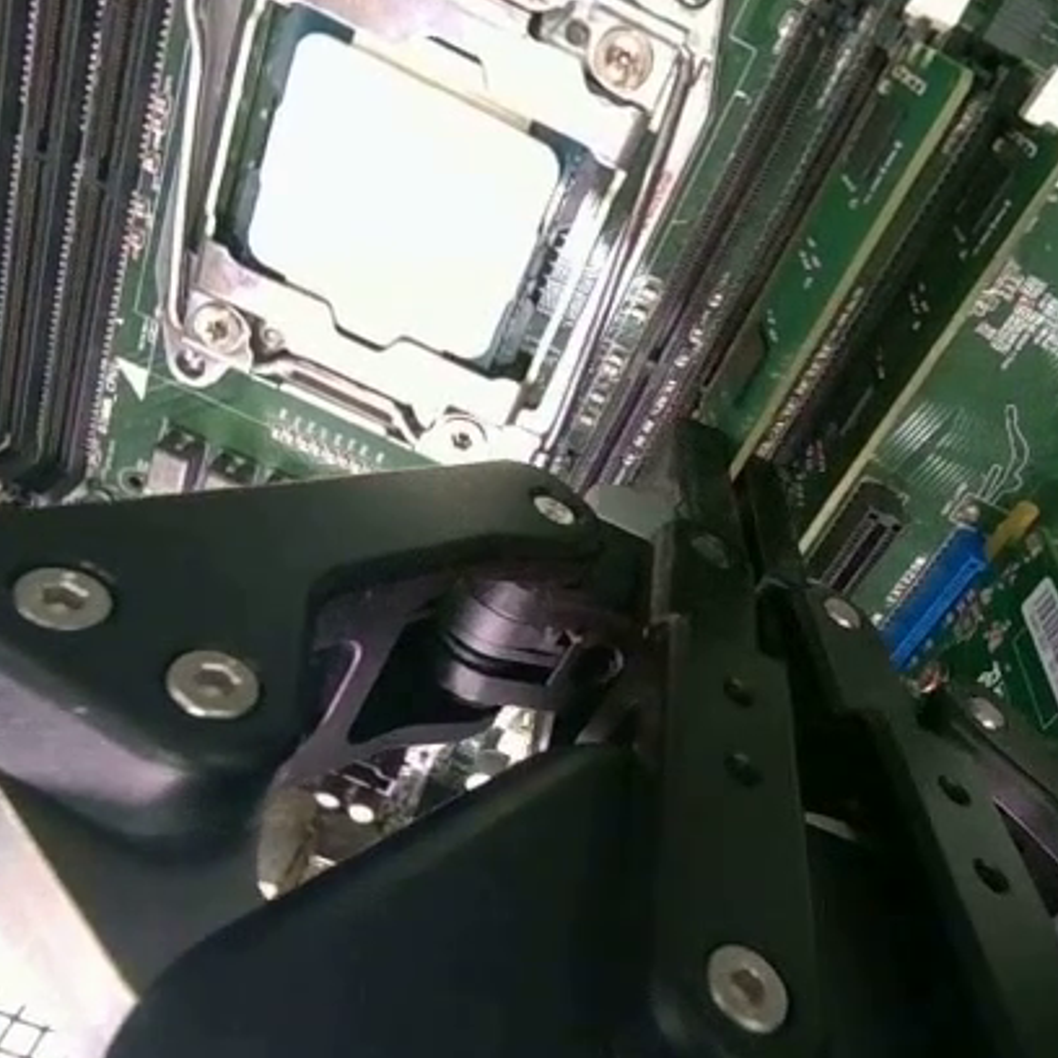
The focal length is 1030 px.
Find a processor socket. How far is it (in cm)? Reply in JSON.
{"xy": [447, 130], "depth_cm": 15.4}
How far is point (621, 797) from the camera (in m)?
0.083
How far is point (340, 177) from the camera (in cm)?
15.9
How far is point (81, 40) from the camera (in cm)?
15.8
